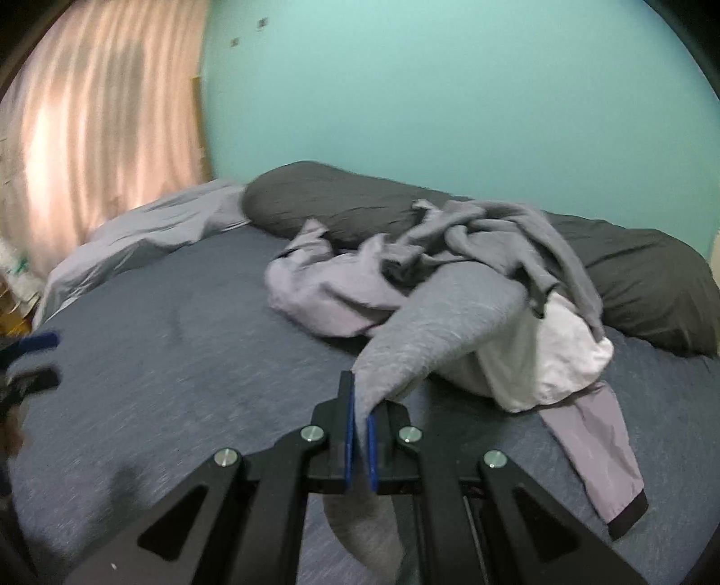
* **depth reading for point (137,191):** 45 inches
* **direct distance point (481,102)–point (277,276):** 31 inches
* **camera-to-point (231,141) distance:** 51 inches
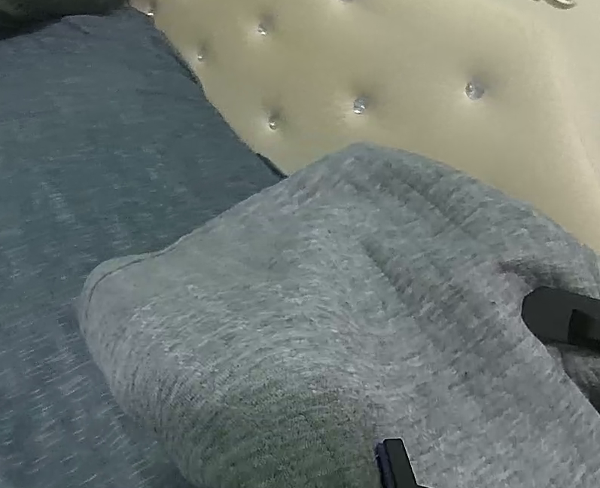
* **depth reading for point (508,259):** 7 inches
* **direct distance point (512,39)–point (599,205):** 7 inches
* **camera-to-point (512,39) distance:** 15 inches
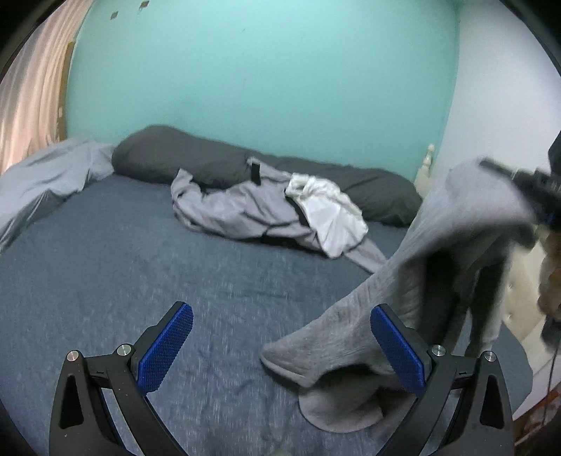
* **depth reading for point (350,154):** 46 inches
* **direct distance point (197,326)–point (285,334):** 7 inches
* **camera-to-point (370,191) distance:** 41 inches
